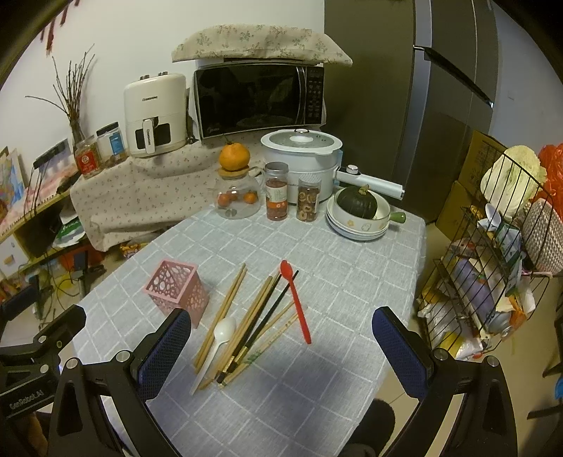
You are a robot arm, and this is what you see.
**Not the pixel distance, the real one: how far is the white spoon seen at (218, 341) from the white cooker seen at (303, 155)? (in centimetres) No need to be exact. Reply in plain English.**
The Euclidean distance from the white spoon seen at (218, 341) to the white cooker seen at (303, 155) measures 46 cm.

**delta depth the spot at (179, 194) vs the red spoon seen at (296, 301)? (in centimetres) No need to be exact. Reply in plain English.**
Relative to the camera, the spot at (179, 194) is deeper than the red spoon seen at (296, 301) by 33 cm.

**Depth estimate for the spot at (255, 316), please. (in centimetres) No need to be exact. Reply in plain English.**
From where the picture was taken, the spot at (255, 316) is about 38 cm away.

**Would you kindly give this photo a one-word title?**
Kitchen

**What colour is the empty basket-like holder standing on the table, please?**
Pink

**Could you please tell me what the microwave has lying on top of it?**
A patterned cloth is draped on top of the microwave.

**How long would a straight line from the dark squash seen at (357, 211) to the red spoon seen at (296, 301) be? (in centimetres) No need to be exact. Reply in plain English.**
From the dark squash seen at (357, 211) to the red spoon seen at (296, 301) it is 25 cm.

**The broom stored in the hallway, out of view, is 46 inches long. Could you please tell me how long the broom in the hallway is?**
46 inches

